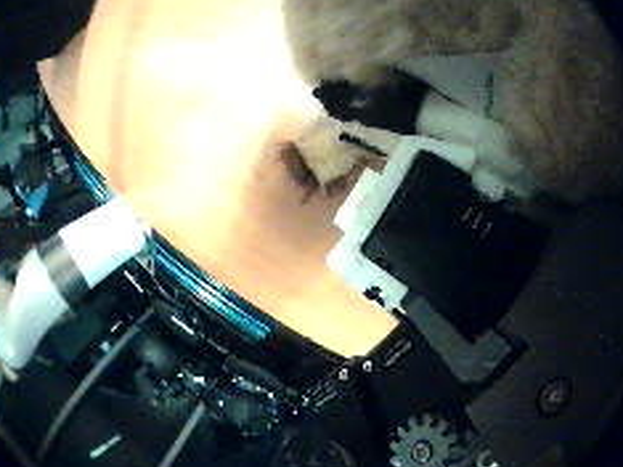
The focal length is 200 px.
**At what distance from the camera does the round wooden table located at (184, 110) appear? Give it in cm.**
Approx. 10.6 cm

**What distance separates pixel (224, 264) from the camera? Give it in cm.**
Approx. 17.9 cm

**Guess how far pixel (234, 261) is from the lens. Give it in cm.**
Approx. 17.2 cm

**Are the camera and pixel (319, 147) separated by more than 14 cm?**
No

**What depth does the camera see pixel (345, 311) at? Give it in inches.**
Approx. 6.6 in

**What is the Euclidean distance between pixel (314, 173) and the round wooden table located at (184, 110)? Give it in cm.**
Approx. 10.4 cm

